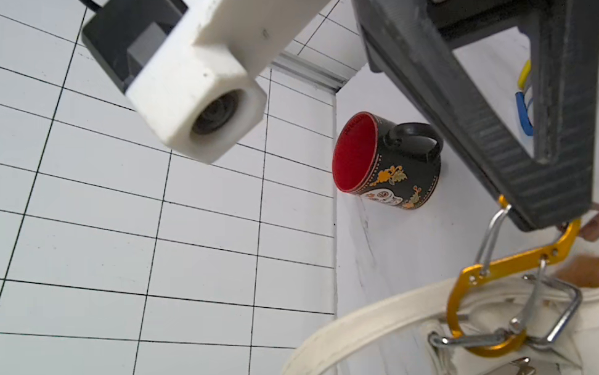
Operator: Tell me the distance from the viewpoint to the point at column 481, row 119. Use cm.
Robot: 10.2
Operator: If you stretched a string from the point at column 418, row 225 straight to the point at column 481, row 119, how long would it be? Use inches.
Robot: 17.5
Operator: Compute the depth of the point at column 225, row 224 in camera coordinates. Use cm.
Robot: 66.8
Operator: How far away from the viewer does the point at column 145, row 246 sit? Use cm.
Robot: 59.6
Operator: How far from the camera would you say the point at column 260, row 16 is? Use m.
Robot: 0.128
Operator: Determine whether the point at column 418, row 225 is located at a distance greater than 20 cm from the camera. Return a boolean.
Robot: True
